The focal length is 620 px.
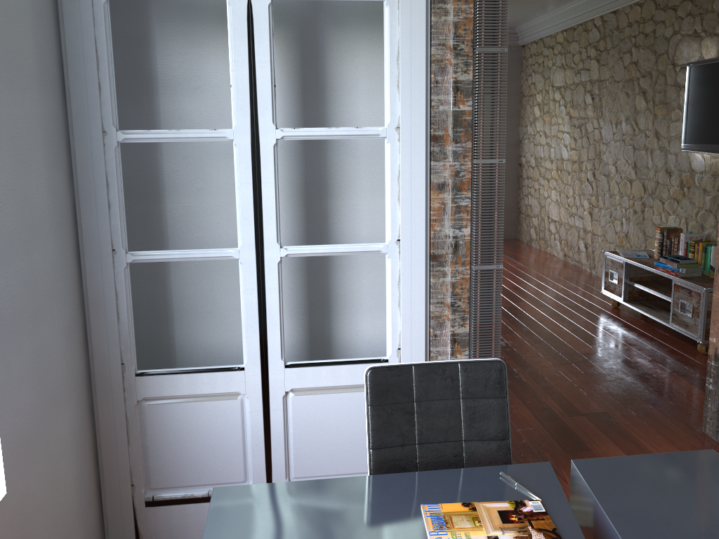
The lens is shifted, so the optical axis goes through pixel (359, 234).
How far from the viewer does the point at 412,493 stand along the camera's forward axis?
1630 mm

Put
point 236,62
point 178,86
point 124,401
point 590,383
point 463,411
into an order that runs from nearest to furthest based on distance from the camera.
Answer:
point 463,411
point 236,62
point 124,401
point 178,86
point 590,383

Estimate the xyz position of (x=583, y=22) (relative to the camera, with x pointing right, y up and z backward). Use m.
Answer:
(2.52, 2.39, -6.99)

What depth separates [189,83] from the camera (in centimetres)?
250

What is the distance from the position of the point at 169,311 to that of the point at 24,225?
3.08ft

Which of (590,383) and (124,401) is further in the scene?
(590,383)

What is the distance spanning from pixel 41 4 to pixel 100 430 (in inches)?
58.9

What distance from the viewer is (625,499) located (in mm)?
1591

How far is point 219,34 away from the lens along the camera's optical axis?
2482 millimetres

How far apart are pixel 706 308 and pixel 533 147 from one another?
458 cm

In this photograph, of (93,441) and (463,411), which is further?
(93,441)

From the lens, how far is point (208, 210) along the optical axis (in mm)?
2587

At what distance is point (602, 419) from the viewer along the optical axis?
346cm

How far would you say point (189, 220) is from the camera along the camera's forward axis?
2585 millimetres

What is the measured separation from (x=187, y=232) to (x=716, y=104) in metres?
4.08

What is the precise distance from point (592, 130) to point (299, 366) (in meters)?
5.59

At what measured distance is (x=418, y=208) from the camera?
7.59 ft

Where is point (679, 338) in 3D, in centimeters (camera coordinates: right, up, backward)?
(246, -80, -477)

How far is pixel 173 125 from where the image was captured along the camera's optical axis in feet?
8.26

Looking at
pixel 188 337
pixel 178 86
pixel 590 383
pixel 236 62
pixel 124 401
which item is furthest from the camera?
pixel 590 383

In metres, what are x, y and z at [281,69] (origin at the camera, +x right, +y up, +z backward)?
(-0.32, 0.67, -2.53)

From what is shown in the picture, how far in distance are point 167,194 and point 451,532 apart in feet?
5.65

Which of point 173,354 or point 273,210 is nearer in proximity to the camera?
point 273,210
